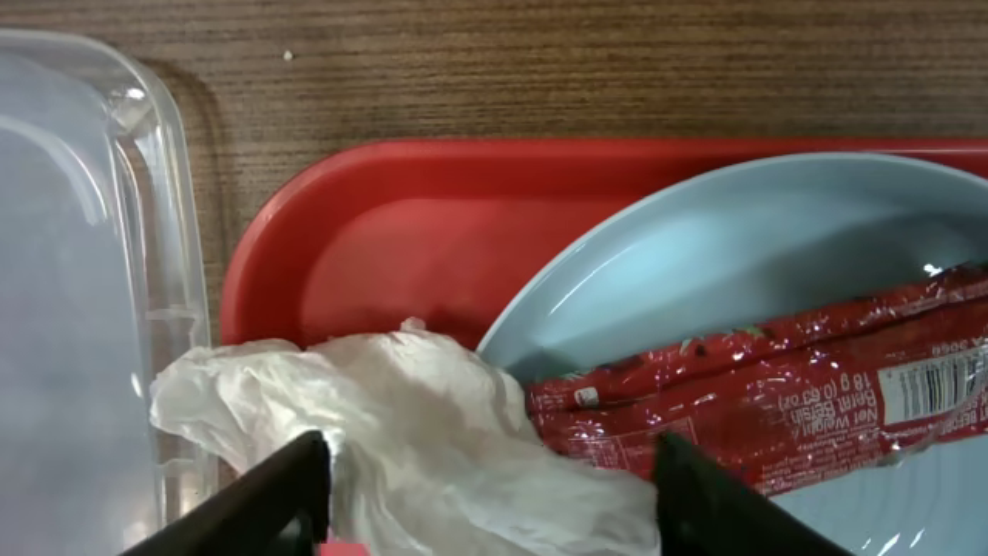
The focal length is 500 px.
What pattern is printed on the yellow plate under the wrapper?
The plate is pale blue, not yellow, with no visible pattern.
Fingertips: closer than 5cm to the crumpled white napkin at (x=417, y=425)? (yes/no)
yes
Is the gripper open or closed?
The gripper is open, with its two dark fingertips spread apart.
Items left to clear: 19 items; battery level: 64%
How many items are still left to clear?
19 items
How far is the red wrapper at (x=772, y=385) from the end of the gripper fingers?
approx. 7cm
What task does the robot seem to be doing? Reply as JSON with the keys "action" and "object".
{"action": "picking up", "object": "crumpled white napkin"}
